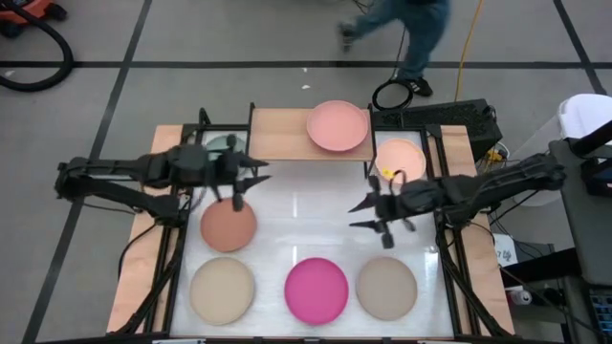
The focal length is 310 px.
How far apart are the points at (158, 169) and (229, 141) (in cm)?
16.4
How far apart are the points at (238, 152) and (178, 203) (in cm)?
34.7
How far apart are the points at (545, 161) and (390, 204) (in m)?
0.386
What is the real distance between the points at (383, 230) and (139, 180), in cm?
56.4
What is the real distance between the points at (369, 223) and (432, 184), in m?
0.181
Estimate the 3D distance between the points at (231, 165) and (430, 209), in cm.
45.5
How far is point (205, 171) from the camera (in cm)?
68.2
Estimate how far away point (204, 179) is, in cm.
69.3
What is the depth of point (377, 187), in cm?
74.7
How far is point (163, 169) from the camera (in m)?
0.662
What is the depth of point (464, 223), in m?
0.897
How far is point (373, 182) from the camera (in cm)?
74.7
